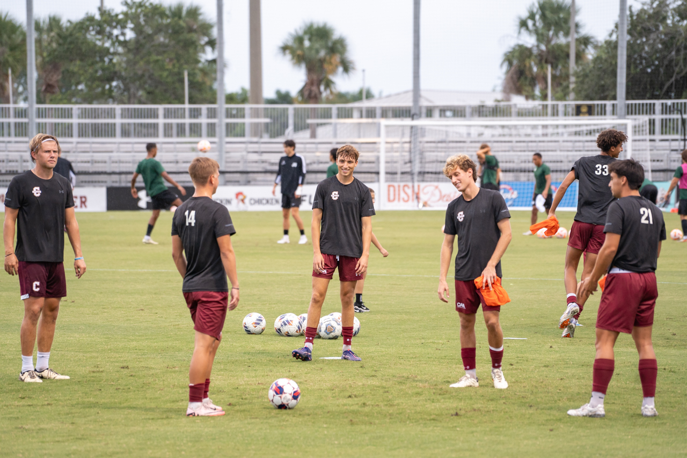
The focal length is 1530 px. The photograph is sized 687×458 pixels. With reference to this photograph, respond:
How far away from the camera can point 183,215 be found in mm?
10711

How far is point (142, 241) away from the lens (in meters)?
37.7

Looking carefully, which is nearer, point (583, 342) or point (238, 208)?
point (583, 342)

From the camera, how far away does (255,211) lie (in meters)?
59.9

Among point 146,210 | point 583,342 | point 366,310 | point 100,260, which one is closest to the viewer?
point 583,342

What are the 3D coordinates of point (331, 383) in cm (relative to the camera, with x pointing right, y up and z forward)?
(-10, -127, 1254)

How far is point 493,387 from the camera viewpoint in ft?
40.4

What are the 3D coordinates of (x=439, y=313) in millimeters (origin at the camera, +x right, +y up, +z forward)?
(1235, -1080, 19609)

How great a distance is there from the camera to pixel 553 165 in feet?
222

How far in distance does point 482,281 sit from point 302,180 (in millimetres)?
25313

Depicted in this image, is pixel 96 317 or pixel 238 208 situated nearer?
pixel 96 317

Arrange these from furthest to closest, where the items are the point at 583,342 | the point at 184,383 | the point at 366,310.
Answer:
1. the point at 366,310
2. the point at 583,342
3. the point at 184,383

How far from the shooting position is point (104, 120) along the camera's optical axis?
241ft

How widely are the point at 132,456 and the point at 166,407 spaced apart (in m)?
2.19

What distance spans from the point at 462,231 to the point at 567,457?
363 centimetres

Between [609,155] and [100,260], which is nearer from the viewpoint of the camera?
[609,155]

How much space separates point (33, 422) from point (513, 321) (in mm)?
8957

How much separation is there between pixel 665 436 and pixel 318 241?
5.35 m

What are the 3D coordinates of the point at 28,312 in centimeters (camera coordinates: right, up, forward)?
(-259, -68, 1259)

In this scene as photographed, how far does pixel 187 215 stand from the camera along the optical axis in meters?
10.7

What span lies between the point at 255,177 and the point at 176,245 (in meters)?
57.3

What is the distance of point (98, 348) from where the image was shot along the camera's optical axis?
603 inches

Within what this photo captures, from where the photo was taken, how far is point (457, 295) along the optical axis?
40.2 feet
